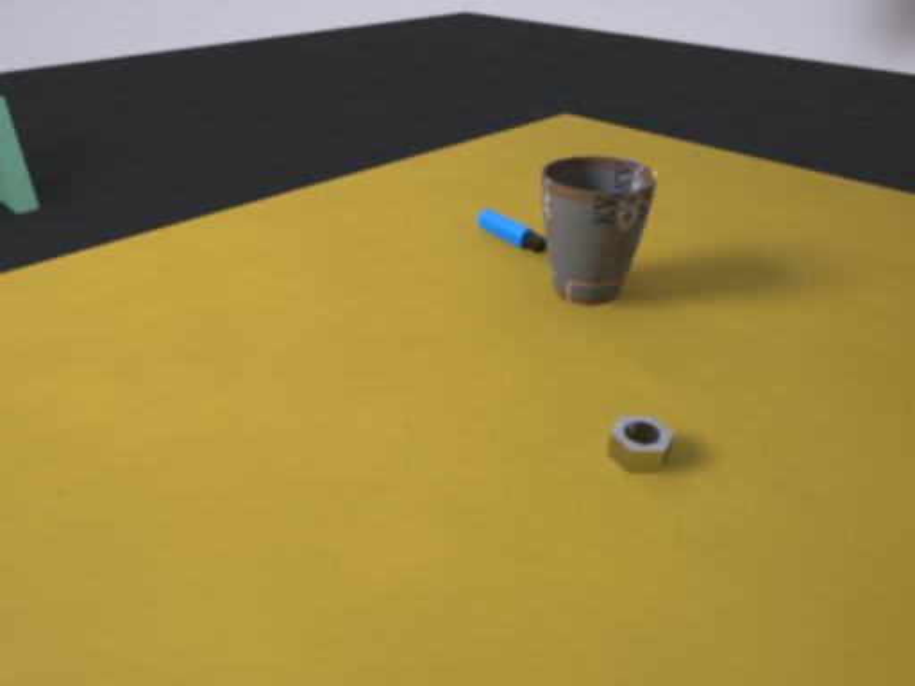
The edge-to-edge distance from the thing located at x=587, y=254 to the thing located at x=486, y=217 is 2.5 centimeters.
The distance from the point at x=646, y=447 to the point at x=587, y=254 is 11.4 centimeters.
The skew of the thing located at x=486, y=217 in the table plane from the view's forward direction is 37 deg.
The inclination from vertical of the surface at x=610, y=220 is 7 deg.
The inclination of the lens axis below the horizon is 32 deg.
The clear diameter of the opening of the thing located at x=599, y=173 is 5.0 centimeters.
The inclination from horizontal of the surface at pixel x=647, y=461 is 90 deg.
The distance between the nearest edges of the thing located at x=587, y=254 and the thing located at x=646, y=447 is 9.6 centimeters.
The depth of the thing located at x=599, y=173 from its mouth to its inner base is 5.9 centimeters.
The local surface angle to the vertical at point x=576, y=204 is 4 deg.
